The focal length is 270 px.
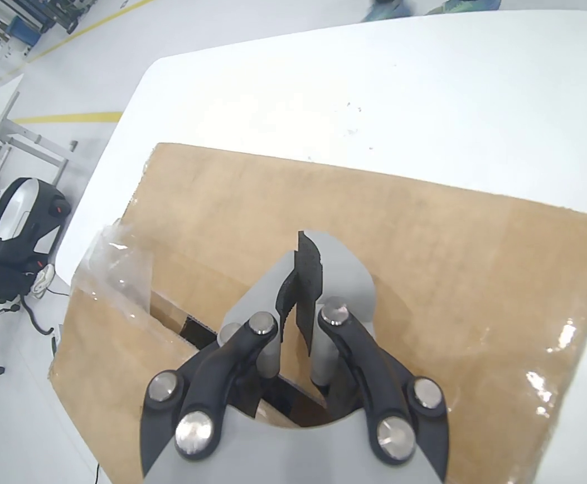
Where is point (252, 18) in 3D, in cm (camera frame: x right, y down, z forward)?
(-26.5, -142.7, 167.2)

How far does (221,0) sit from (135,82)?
35.71 inches

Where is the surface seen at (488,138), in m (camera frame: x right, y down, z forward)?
(0.207, -0.112, 0.269)

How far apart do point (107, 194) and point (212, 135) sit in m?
0.31

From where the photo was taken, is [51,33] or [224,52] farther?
[51,33]

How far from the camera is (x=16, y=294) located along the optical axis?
70.53 inches

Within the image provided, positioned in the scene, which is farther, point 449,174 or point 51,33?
point 51,33

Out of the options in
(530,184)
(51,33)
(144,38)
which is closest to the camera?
(530,184)

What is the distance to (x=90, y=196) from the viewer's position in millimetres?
646

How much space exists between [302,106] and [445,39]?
208 millimetres

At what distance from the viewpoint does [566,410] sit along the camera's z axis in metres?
0.18

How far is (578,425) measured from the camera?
0.17 metres

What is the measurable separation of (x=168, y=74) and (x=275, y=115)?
0.40 m

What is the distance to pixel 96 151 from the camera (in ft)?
6.65

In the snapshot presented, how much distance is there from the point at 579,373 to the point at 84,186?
2.60 m

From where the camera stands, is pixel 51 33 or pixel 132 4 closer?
pixel 132 4

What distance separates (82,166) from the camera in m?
2.07

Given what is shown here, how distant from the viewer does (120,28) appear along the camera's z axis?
8.876 ft

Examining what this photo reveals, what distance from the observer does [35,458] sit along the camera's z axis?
1.39 m

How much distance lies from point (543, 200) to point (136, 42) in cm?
322.4

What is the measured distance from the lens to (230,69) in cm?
52.4

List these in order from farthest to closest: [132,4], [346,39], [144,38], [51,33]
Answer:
[51,33], [132,4], [144,38], [346,39]

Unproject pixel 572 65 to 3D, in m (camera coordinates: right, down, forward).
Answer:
(0.297, -0.190, 0.245)
